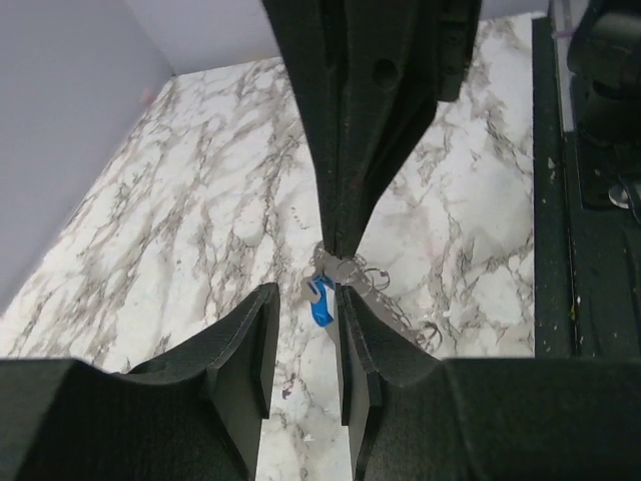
Of point (203, 368) and point (421, 298), the lower depth value goes to point (203, 368).
Along the viewing axis, point (11, 353) lies beyond point (301, 326) by 12.2 cm.
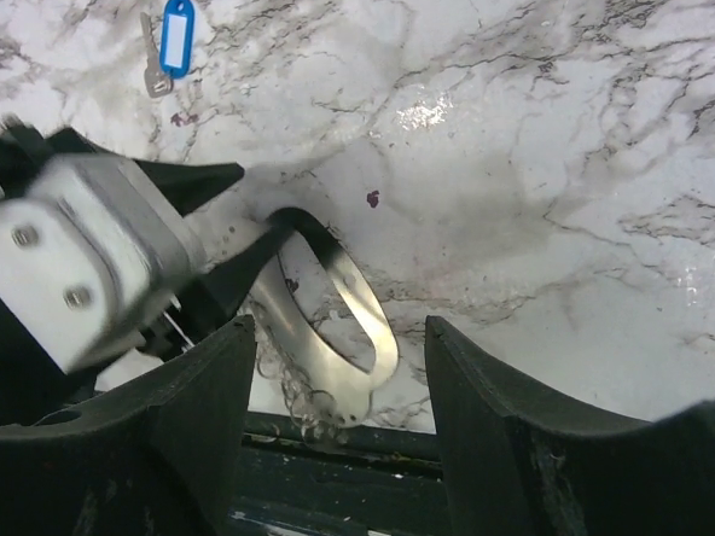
Of point (504, 423) and point (21, 251), the lower depth value goes to point (504, 423).
